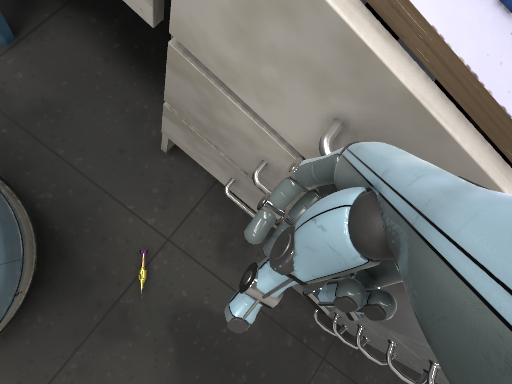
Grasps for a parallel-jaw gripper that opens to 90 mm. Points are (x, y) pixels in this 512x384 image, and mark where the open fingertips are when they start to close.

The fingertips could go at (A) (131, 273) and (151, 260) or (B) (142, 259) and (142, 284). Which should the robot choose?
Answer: A

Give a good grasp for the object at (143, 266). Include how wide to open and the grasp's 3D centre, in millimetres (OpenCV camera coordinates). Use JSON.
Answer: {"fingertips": [[133, 273], [150, 273]], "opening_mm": 42, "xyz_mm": [-297, 214, 798]}

